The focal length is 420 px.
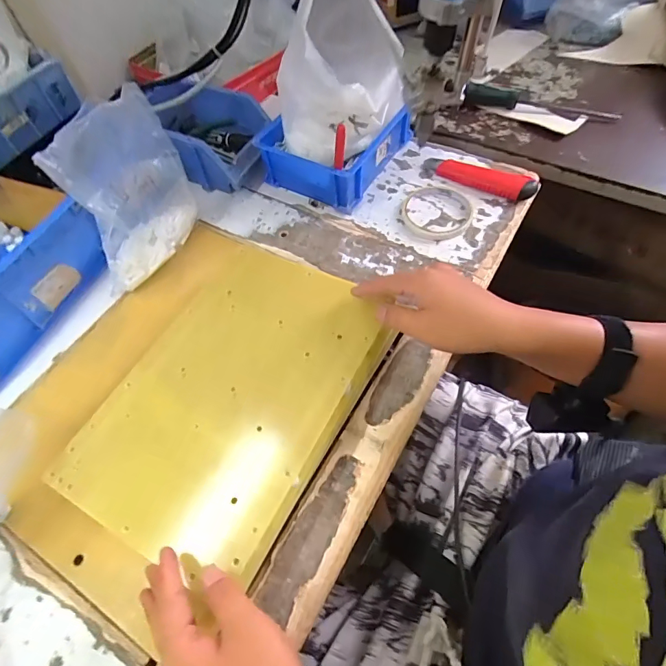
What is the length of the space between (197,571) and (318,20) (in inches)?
23.31

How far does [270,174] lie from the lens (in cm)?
56.5

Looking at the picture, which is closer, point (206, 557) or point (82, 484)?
point (206, 557)

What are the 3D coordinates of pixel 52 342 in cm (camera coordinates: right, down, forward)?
(-30.9, 1.1, 46.5)

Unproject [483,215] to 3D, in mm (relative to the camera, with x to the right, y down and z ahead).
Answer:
(188, -148, 530)

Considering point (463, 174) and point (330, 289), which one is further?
point (463, 174)

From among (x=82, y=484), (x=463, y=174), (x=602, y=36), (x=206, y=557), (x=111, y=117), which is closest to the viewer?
(x=206, y=557)

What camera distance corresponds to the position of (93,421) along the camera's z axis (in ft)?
1.26

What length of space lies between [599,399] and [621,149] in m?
0.43

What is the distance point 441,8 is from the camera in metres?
0.33

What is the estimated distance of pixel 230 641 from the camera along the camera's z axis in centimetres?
24.5

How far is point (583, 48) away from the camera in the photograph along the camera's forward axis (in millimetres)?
723

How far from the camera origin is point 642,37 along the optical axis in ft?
2.25

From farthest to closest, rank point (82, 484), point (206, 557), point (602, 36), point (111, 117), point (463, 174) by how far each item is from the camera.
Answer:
point (602, 36) > point (463, 174) > point (111, 117) > point (82, 484) > point (206, 557)

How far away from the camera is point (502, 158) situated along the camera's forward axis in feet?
1.91

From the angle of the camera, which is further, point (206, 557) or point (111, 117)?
point (111, 117)

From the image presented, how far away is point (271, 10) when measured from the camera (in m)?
0.70

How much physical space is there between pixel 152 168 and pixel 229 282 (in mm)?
149

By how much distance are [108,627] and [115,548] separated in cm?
5.6

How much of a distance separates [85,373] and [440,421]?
414 millimetres

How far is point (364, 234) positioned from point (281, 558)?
36.5 cm

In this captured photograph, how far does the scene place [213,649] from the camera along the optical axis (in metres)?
0.24

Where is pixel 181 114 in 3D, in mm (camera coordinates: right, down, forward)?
(-222, -321, 619)
